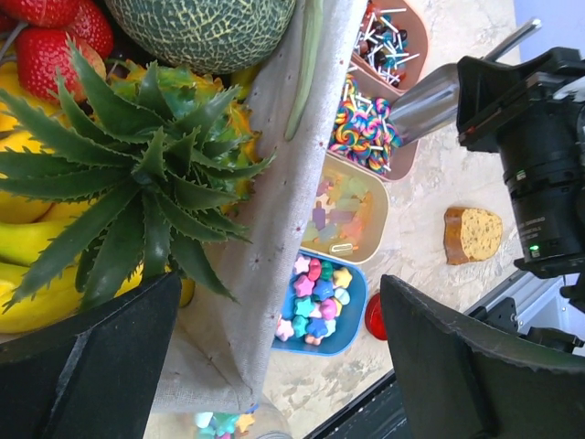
The photo places the point at (555, 307) at a depth of 724 millimeters.
Along the camera's viewing axis, the point at (526, 91) is 251 millimeters out.
The actual distance between the point at (554, 152) and the point at (183, 32) is close to 255 millimeters.
Between the point at (554, 152) and the point at (228, 63), the more distant from the lens is the point at (554, 152).
From where the picture was taken, the point at (183, 32) is about 189 millimeters away.
The range from the camera to the point at (59, 358) is 72 millimeters.
The range from the camera to the point at (26, 391) is 63 millimeters.
